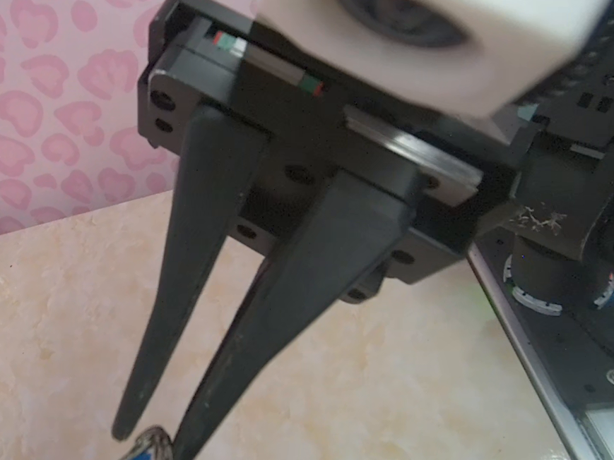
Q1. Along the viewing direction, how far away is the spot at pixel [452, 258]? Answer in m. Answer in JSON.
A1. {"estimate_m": 0.147}

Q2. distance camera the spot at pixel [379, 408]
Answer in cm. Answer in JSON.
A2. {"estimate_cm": 43.5}

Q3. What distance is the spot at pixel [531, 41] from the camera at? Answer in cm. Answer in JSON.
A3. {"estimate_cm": 5.5}

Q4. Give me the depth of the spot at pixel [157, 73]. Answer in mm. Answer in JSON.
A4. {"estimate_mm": 115}

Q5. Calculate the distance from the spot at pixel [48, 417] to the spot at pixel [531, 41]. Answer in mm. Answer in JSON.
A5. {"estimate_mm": 530}

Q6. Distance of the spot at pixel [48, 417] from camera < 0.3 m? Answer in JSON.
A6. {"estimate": false}

